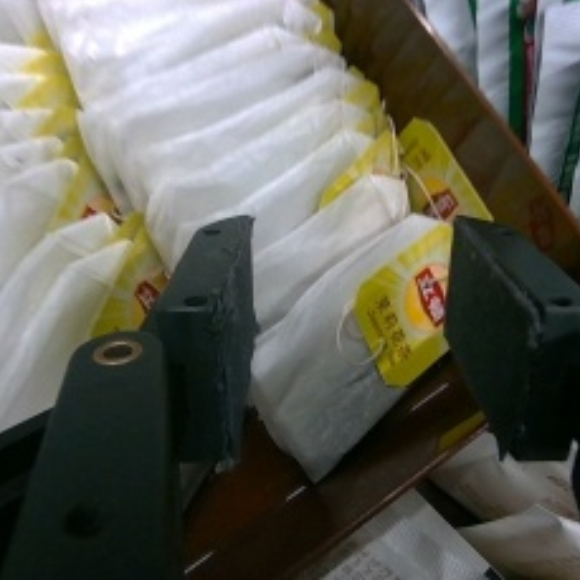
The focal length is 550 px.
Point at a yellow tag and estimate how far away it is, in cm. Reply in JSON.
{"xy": [401, 295], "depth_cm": 11.8}
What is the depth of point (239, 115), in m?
0.113
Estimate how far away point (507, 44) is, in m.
0.114
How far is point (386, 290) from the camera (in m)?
0.117
